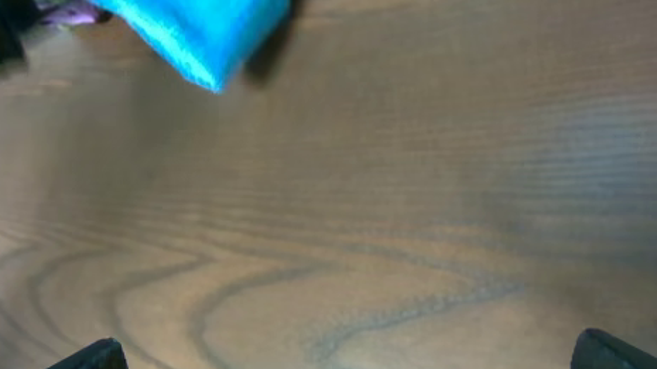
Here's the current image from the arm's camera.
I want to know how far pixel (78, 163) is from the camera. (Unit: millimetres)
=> 442 millimetres
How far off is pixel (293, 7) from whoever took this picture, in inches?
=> 14.3 inches
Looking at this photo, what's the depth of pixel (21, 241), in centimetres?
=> 44.3 centimetres
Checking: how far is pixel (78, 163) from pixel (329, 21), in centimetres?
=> 28.0 centimetres
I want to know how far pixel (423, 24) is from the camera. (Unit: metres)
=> 0.288 metres
